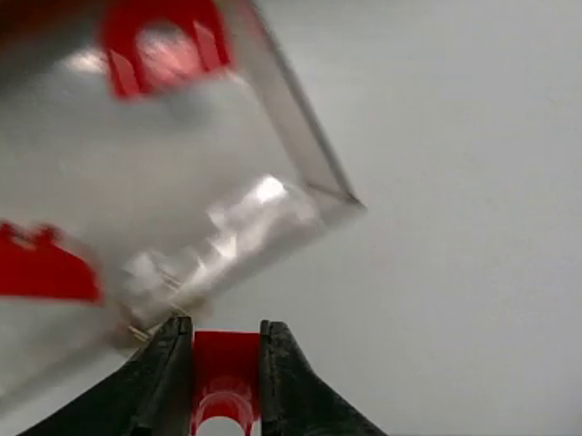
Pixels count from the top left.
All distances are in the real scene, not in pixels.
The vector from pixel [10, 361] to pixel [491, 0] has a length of 334 mm.
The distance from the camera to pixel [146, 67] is 241 mm.
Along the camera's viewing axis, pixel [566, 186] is 397 mm out.
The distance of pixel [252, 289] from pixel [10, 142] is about 151 mm.
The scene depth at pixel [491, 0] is 375 mm.
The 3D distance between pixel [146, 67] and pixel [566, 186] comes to 272 mm.
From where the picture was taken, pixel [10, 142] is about 326 mm away.
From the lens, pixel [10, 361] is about 337 mm away.
